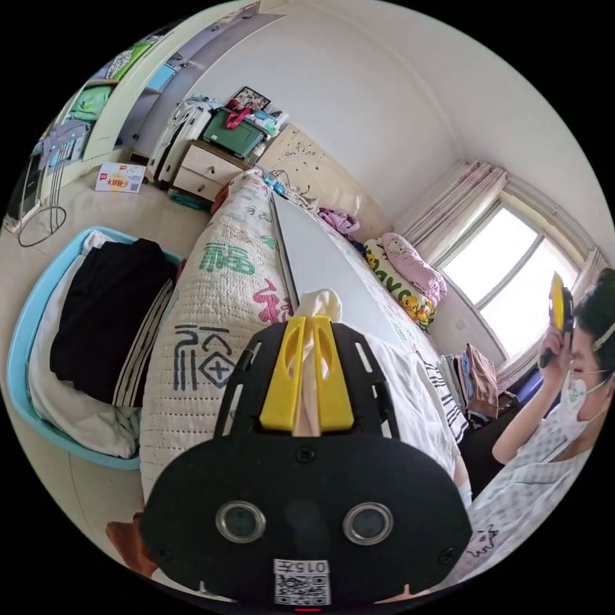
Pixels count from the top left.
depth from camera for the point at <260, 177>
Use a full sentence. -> Relative to the camera, the point at <260, 177> sits at a depth of 127.0 cm.
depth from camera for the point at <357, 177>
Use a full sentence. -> Relative to the camera, the point at <357, 177> sits at a depth of 193.3 cm.
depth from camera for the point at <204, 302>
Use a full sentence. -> Relative to the camera, the point at <204, 302> sits at a depth of 20.8 cm.
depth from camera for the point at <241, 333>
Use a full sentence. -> Relative to the camera, the point at <241, 333> sits at a depth of 20.3 cm.
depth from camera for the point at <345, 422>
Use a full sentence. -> Relative to the camera, the point at <345, 422> sits at a depth of 6.0 cm.
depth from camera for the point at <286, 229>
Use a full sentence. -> Relative to the camera, the point at <286, 229> sits at a depth of 62.2 cm.
